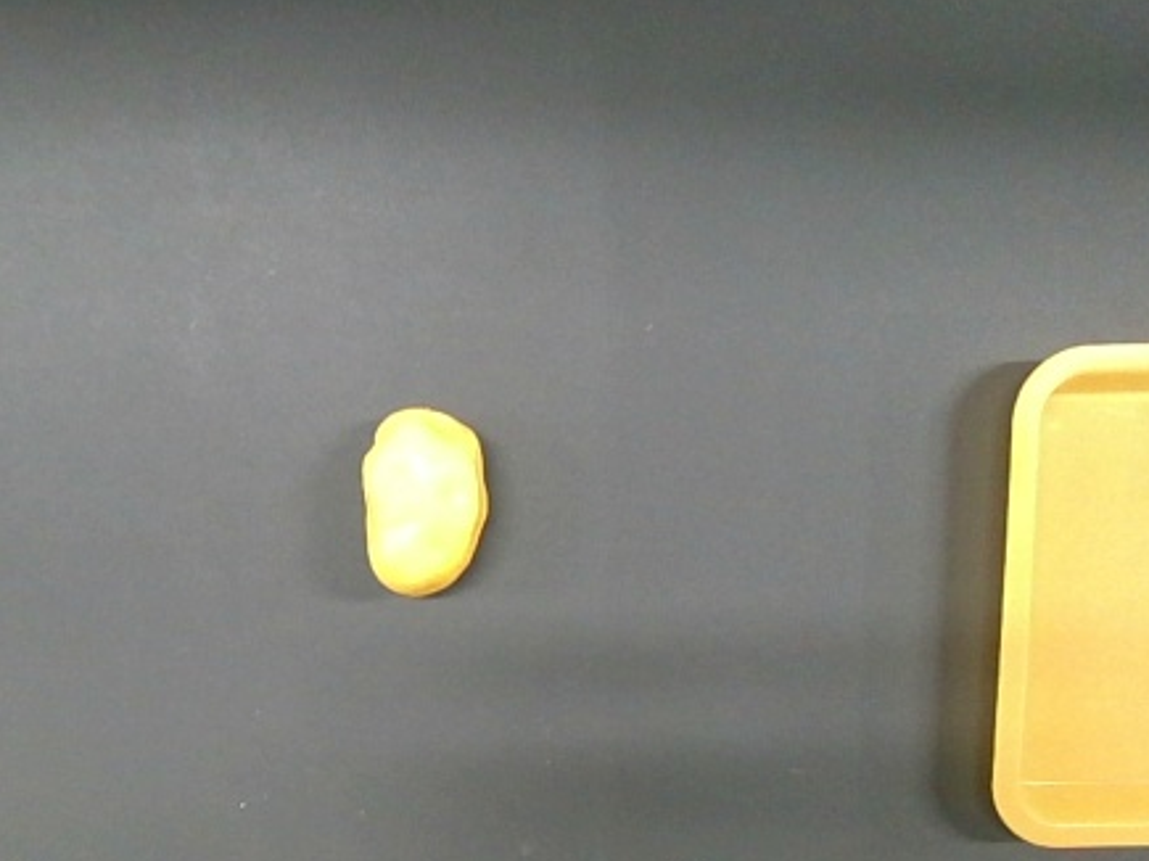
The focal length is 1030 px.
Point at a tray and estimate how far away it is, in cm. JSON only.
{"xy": [1134, 579], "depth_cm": 54.0}
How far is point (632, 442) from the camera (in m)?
0.540
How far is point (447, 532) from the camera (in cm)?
50.1
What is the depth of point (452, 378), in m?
0.537
